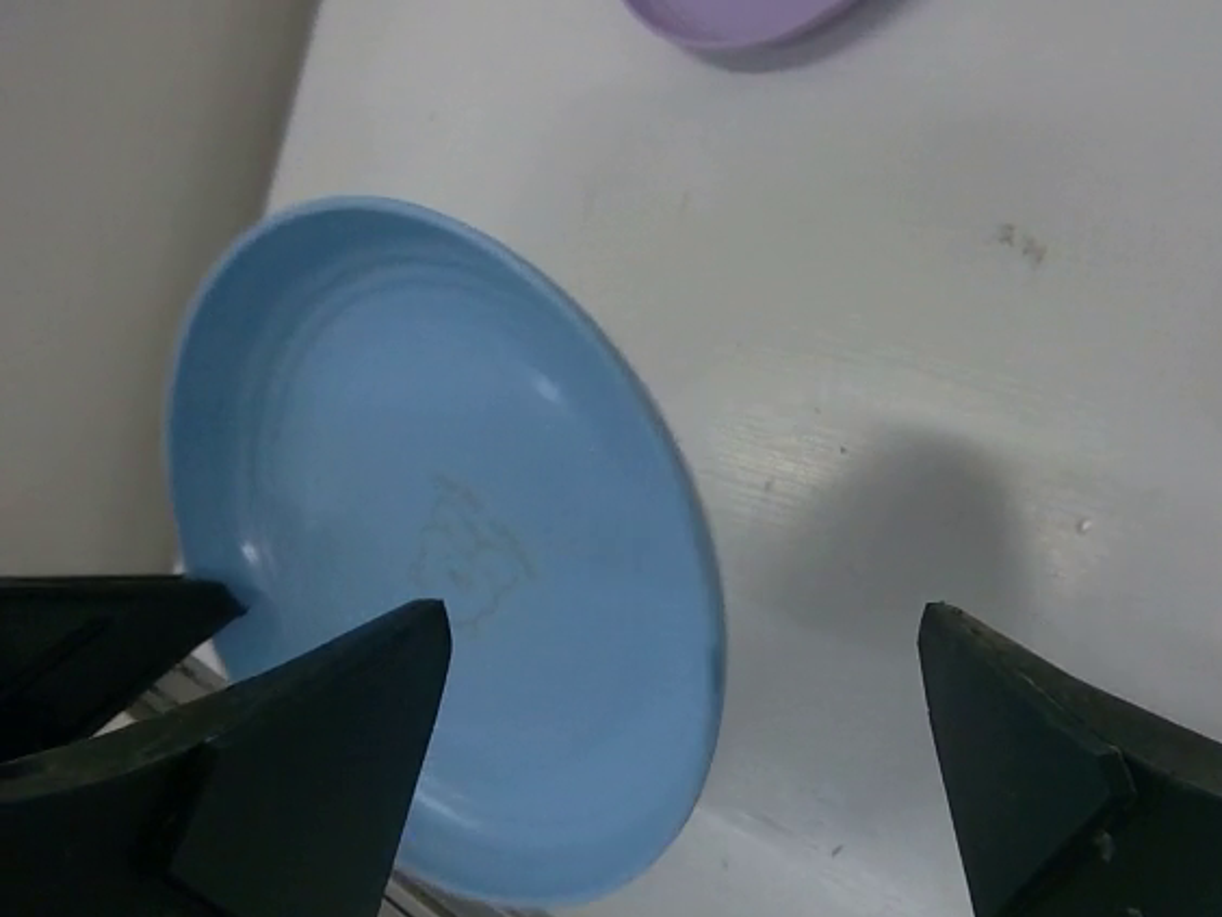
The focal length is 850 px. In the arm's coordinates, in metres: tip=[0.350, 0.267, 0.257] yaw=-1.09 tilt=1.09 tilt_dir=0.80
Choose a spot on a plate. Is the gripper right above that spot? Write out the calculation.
Plate: at (401, 421)
Spot straight below the gripper: (993, 625)
Gap right in the picture ≈ -0.108 m
Gap up in the picture ≈ 0.054 m
Picture right, in the arm's axes = (cos(yaw), sin(yaw)) = (cos(-1.09), sin(-1.09)) = (0.462, -0.887)
Picture up, in the arm's axes = (-sin(yaw), cos(yaw)) = (0.887, 0.462)
Move = gap right × picture right + gap up × picture up = -0.108 × (0.462, -0.887) + 0.054 × (0.887, 0.462) = (-0.002, 0.121) m
New position = tip + move = (0.350, 0.267) + (-0.002, 0.121) = (0.348, 0.388) m
Distance to move = √((-0.002)² + 0.121²) = 0.121 m
Lined up (within 0.02 m)? 0.121 ≥ 0.02, so no
